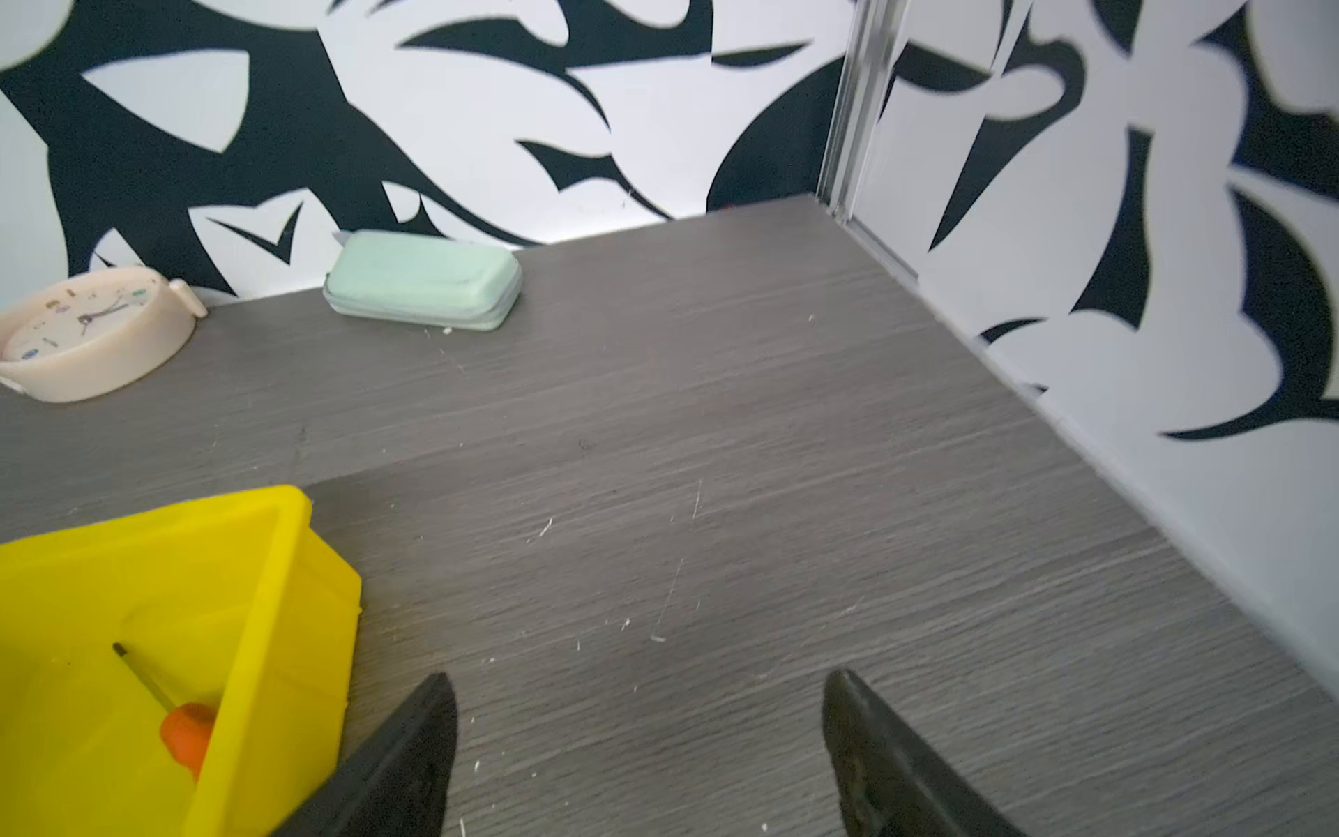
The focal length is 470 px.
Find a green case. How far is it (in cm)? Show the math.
Location: (402, 277)
Endpoints: (332, 268), (518, 291)
Apparent size = sqrt((518 - 332)**2 + (291 - 268)**2) = 187 px
Actual size ~ 16.5 cm
Depth = focal length * actual size / apparent size = 470 * 16.5 / 187 = 41.5 cm
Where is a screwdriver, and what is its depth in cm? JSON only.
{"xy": [188, 725], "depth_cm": 21.0}
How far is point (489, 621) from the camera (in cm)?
24.1
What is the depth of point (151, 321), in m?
0.385
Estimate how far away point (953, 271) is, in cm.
43.9
